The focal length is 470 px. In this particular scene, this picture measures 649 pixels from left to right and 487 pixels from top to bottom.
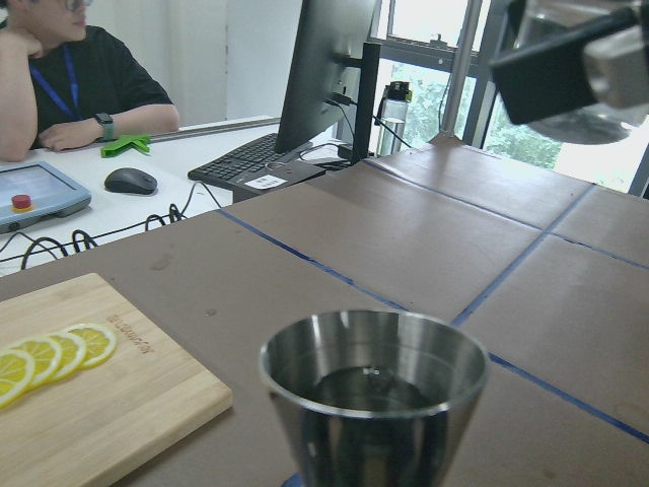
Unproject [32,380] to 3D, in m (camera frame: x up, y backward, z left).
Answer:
(-0.106, -0.369, 0.230)

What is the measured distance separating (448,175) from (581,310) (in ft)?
1.616

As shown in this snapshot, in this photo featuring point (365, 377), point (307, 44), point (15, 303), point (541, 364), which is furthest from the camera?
point (307, 44)

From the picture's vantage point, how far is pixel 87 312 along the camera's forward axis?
460mm

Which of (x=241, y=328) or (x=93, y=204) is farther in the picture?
(x=93, y=204)

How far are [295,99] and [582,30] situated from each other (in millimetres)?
786

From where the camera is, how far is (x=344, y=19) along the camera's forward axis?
96.3cm

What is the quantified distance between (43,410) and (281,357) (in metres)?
0.283

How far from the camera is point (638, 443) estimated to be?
0.420m

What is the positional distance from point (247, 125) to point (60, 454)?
4.370 feet

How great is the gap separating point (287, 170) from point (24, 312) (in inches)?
25.86

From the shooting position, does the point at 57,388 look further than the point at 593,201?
No

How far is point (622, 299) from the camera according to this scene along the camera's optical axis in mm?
646

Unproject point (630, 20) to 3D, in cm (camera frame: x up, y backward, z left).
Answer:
(5.6, -11.6, -7.6)

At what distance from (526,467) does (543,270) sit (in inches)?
14.84

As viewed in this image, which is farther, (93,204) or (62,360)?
(93,204)

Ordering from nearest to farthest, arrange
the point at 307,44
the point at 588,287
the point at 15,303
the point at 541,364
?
1. the point at 15,303
2. the point at 541,364
3. the point at 588,287
4. the point at 307,44

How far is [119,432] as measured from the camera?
13.71 inches

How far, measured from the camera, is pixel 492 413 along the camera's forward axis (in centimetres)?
43.3

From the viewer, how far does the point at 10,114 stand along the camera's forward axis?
3.372ft

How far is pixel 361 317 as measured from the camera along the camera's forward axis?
18.1 centimetres

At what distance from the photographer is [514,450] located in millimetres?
398

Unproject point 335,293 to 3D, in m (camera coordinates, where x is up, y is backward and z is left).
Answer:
(-0.058, -0.576, -0.012)
